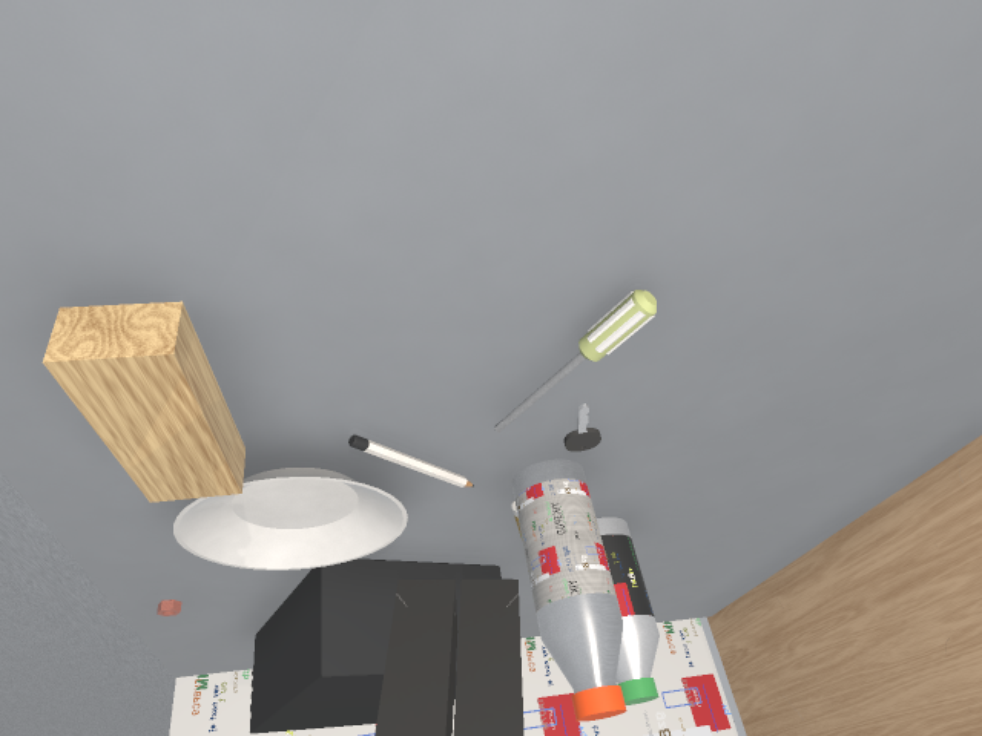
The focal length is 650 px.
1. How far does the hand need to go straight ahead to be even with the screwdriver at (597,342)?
The screwdriver at (597,342): 21.6 centimetres.
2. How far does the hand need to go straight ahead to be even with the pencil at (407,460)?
The pencil at (407,460): 24.5 centimetres.
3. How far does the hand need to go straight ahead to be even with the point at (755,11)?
The point at (755,11): 17.9 centimetres.
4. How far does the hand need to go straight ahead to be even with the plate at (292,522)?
The plate at (292,522): 25.8 centimetres.
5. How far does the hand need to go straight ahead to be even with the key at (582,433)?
The key at (582,433): 26.3 centimetres.
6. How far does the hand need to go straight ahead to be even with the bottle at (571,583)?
The bottle at (571,583): 19.8 centimetres.
